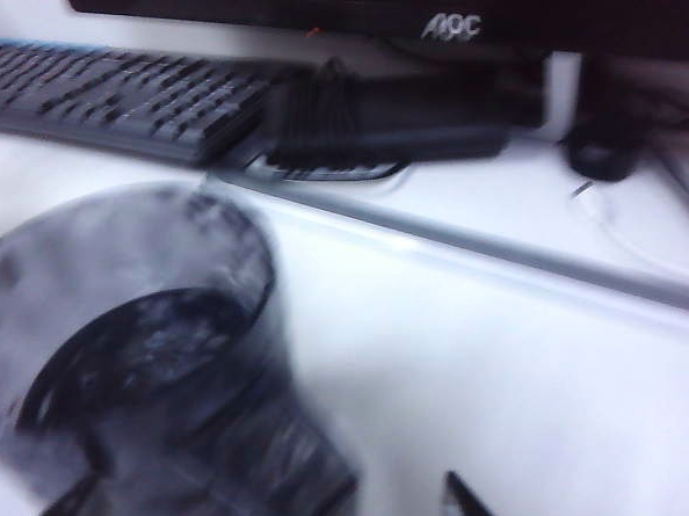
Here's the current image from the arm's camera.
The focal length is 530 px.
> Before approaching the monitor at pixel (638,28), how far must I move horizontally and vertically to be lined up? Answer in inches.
right: 5.0, then up: 2.2
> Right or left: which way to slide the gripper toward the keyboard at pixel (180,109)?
left
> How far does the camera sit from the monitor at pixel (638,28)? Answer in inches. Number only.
8.0
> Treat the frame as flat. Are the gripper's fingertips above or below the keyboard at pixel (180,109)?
below
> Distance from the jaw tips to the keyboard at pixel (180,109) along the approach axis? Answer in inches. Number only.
11.6
